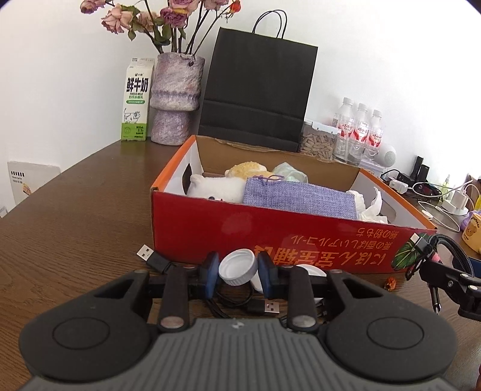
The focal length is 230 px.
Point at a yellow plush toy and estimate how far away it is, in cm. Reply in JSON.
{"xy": [244, 170], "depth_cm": 31.0}
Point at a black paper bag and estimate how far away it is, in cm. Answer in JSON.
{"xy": [259, 79], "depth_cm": 49.2}
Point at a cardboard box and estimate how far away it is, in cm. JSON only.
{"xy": [189, 227], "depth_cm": 17.9}
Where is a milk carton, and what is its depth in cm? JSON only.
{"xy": [136, 93], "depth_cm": 50.3}
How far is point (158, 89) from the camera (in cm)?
48.3
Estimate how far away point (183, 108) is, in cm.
51.3
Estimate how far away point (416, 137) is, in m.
0.655
